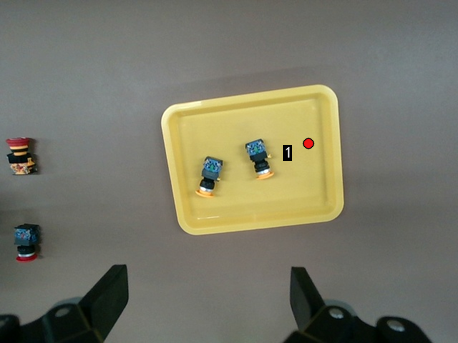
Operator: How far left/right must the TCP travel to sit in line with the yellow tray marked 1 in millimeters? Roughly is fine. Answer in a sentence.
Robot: Relative to the jaws, the side-to-side position of the yellow tray marked 1 is 169 millimeters to the right.
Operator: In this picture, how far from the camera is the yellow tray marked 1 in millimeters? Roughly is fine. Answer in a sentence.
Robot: The yellow tray marked 1 lies at roughly 549 millimeters from the camera.
